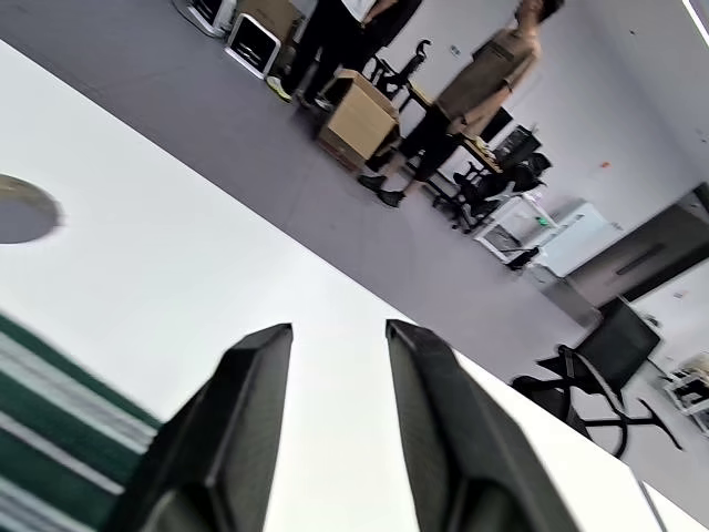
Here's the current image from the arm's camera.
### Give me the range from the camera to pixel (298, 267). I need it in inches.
around 13.3 in

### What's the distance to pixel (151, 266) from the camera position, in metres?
around 0.239 m

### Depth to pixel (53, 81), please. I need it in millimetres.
around 286 mm

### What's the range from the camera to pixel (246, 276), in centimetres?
around 28.8 cm

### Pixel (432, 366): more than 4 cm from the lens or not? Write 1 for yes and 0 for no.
1

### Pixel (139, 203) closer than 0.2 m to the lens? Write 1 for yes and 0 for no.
0

